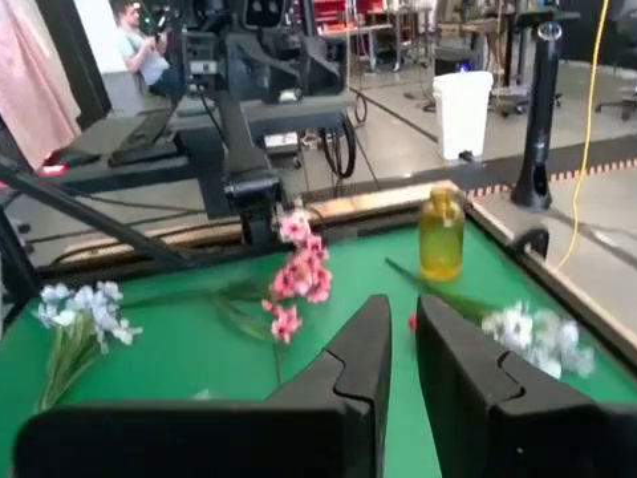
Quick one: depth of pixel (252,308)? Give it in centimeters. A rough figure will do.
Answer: 61
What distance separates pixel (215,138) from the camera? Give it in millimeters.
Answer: 1057
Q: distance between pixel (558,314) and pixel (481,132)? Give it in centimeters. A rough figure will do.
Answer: 329
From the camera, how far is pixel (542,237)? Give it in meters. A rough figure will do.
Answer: 0.63
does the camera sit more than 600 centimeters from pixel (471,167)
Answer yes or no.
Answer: no
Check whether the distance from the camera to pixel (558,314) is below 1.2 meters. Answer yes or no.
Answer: yes
